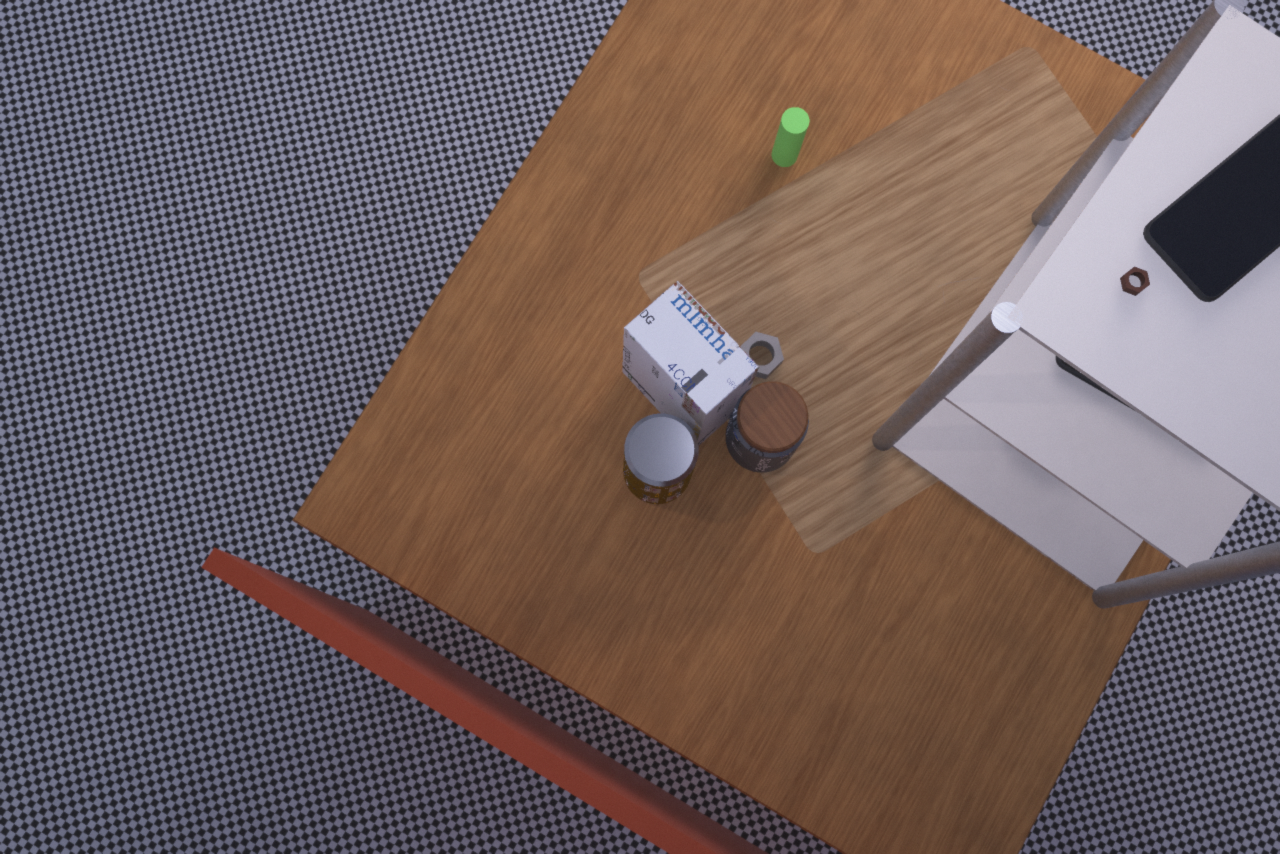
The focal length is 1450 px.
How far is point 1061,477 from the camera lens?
1.181m

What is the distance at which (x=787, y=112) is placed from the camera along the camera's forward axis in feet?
4.554

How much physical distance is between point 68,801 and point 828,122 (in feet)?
4.519

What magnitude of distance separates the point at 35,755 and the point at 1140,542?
4.885ft

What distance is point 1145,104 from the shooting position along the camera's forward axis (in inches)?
45.94

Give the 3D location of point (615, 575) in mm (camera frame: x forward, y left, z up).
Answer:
(1388, 23, -142)

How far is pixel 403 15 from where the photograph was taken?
87.68 inches

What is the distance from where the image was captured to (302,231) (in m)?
2.158

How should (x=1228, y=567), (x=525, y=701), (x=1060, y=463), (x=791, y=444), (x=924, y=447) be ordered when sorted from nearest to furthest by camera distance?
(x=1228, y=567) → (x=1060, y=463) → (x=791, y=444) → (x=924, y=447) → (x=525, y=701)

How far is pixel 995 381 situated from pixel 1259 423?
263 mm

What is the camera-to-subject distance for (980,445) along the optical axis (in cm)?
141.3

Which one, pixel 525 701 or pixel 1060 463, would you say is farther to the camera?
pixel 525 701

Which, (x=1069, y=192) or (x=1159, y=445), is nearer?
(x=1159, y=445)

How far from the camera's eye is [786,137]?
4.590 ft

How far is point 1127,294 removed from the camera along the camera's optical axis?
97.9 centimetres

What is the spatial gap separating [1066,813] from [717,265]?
1038mm

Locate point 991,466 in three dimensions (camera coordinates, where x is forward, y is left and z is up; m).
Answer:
(1.409, -0.341, -0.038)
